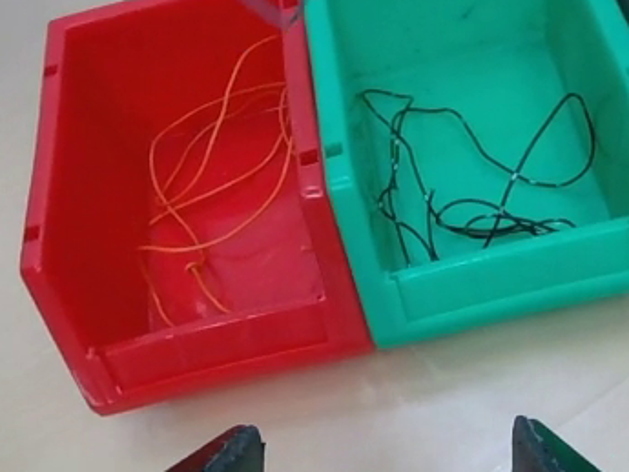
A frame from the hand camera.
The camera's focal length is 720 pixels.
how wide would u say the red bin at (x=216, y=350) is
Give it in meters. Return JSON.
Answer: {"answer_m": 0.118}
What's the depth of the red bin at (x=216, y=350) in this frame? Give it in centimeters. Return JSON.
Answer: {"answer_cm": 28.5}
